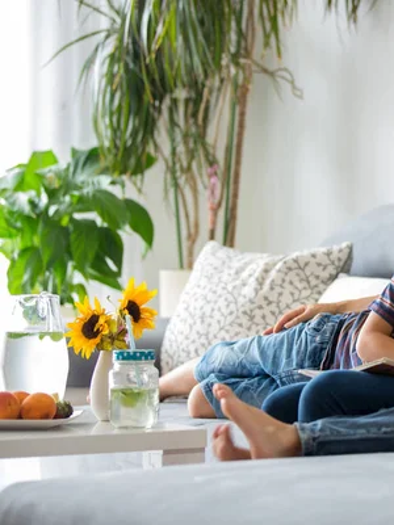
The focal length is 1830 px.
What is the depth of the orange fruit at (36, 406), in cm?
321.1
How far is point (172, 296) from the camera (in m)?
5.35
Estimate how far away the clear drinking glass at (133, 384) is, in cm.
319.8
